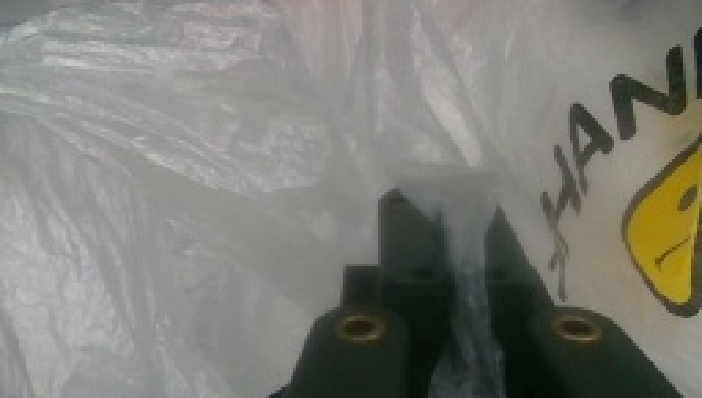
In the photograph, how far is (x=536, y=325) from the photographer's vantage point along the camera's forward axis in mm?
72

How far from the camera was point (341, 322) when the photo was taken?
0.073 meters

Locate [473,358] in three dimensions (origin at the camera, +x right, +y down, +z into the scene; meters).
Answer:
(0.017, 0.022, 0.082)

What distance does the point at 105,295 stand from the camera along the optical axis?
0.185 metres

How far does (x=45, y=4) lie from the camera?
31.3 centimetres

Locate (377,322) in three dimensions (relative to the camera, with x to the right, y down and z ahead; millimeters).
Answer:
(3, 15, 73)

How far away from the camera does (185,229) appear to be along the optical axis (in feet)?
0.621

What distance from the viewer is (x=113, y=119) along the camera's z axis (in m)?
0.194

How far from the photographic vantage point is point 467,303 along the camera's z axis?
0.085 metres

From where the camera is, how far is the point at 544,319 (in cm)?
7.3

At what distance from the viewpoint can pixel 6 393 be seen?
172mm

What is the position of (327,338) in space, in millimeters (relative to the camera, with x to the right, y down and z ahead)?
(-3, 17, 70)
